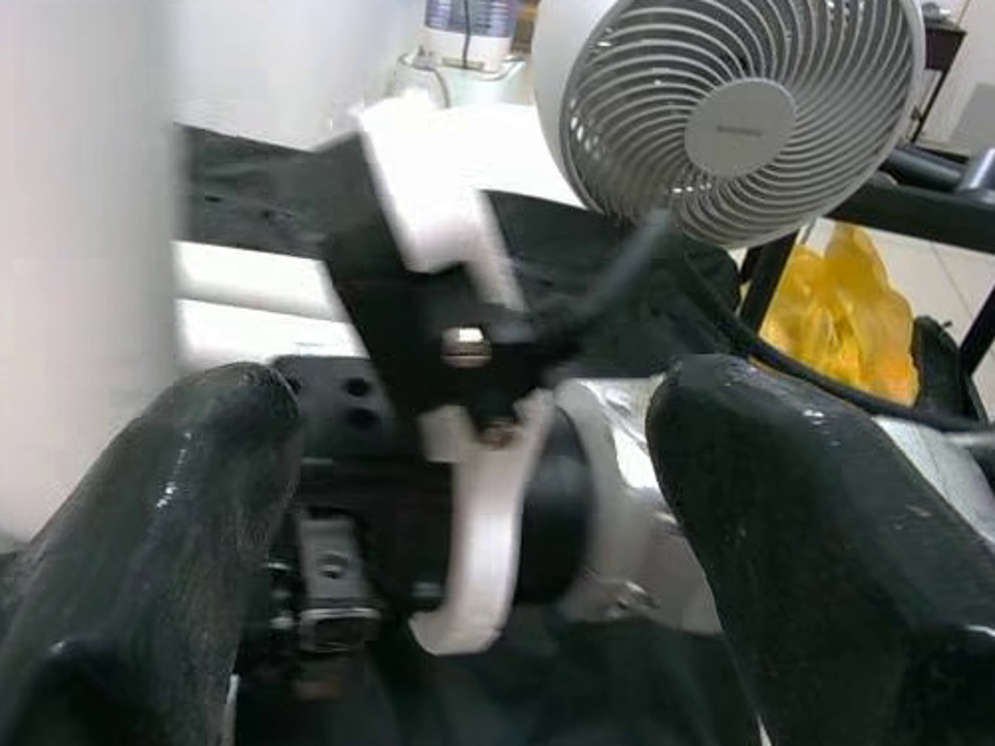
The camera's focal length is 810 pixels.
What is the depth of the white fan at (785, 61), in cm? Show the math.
Actual size ≈ 24.7 cm
Edge pixels: (534, 61), (922, 61)
Size in the image = 922 - 534 = 388 px
Distance from the camera = focal length · actual size / size in the image = 810 · 24.7 / 388 = 51.6 cm
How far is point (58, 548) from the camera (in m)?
0.062
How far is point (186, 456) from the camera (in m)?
0.071
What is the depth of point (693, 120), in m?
0.548
